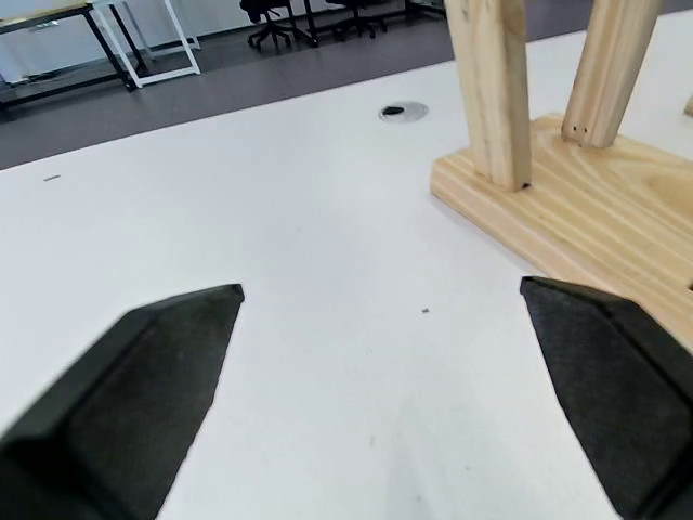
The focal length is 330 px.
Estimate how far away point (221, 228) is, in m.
0.287
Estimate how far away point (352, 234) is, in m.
0.262
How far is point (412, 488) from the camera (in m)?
0.143
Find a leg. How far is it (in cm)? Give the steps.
Position in the image: (622, 24)
Edges: (580, 58), (636, 77)
Apparent size = √((636 − 580)² + (77 − 58)²) = 59 px
Physical size ≈ 3.8 cm
Distance = focal length × physical size / apparent size = 330 × 3.8 / 59 = 21.3 cm
